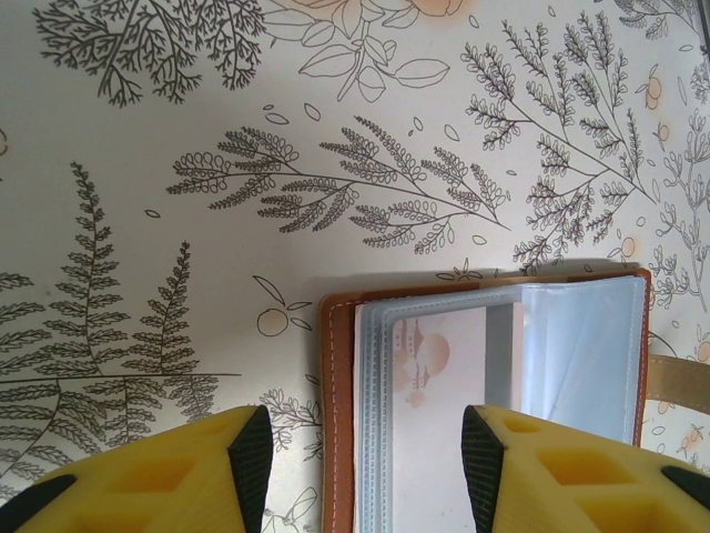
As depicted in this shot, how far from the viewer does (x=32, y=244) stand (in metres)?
0.092

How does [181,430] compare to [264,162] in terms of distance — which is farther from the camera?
[264,162]

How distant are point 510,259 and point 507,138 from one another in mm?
43

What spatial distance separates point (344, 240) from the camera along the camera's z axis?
0.126 m

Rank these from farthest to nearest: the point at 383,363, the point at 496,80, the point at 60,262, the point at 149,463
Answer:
the point at 496,80
the point at 383,363
the point at 60,262
the point at 149,463

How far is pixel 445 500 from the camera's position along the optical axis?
0.138m

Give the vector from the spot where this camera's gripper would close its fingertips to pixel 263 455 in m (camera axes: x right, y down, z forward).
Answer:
(-0.021, 0.004, -0.006)

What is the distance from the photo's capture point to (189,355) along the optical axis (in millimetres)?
109

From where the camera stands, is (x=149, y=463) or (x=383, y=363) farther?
(x=383, y=363)

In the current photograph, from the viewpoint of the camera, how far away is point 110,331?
0.100 metres

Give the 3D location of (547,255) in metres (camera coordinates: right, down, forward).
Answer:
(0.073, -0.004, 0.166)

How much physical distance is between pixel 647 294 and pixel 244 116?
0.601 ft

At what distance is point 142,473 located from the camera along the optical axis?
0.226 feet

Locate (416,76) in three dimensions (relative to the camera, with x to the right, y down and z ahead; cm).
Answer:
(1.8, -5.8, 13.1)

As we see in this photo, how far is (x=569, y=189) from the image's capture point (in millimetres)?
168

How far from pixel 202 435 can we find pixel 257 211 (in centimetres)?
5.8

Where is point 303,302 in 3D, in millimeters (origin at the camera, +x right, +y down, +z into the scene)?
(-16, 10, 122)

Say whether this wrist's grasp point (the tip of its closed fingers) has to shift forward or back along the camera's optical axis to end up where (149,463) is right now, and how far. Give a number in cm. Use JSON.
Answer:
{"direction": "back", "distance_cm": 2.5}

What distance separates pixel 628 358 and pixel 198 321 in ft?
0.556

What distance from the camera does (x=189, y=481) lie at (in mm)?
61

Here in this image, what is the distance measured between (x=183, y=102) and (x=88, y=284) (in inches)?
1.88

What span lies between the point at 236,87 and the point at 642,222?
0.181m

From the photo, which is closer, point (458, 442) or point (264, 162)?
point (264, 162)

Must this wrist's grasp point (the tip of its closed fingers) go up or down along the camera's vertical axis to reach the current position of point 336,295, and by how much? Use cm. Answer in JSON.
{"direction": "up", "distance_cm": 2.6}

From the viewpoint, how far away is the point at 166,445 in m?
0.072

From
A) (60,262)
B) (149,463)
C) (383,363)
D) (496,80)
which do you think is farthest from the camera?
(496,80)

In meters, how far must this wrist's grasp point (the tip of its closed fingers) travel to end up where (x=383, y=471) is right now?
0.042
